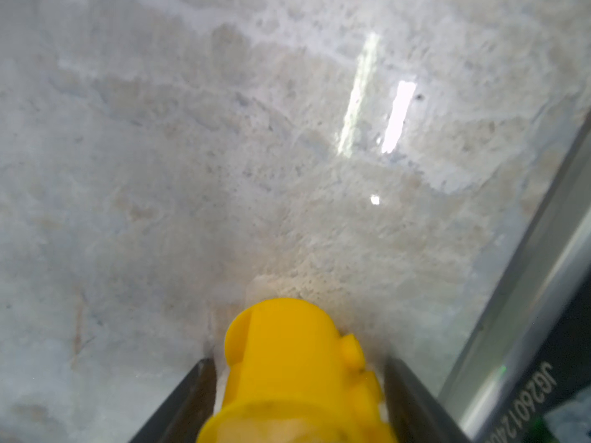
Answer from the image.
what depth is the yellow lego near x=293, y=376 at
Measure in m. The camera is 0.066 m from the yellow lego near x=293, y=376.
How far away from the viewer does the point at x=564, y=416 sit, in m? I'd estimate 0.085 m.
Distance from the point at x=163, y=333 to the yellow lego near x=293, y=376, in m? Close to 0.050 m.
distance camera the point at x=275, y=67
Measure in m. The camera is 0.064 m from the point at x=275, y=67.
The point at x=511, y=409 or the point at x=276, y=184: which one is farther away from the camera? The point at x=511, y=409 lies farther out.
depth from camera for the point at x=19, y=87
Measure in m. It's about 0.066 m away.
